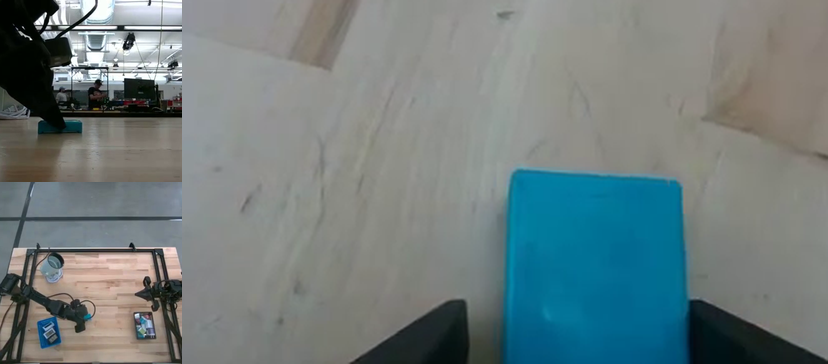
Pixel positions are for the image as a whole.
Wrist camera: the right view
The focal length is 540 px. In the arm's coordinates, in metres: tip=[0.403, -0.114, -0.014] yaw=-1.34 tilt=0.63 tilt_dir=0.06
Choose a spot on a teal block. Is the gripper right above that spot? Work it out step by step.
Teal block: at (594, 337)
Where the gripper would land: (578, 319)
Gap right in the image ≈ 0.000 m
Gap up in the image ≈ -0.004 m
Image right, in the arm's axes = (cos(yaw), sin(yaw)) = (cos(-1.34), sin(-1.34)) = (0.229, -0.973)
Image up, in the arm's axes = (-sin(yaw), cos(yaw)) = (0.973, 0.229)
Move = gap right · image right + gap up · image up = 0.000 · (0.229, -0.973) + (-0.004) · (0.973, 0.229) = (-0.004, -0.001) m
Target = tip + move = (0.403, -0.114) + (-0.004, -0.001) = (0.399, -0.115) m
Length of the move = √((-0.004)² + (-0.001)²) = 0.004 m
Lined up (within 0.02 m)? 0.004 < 0.02, so yes
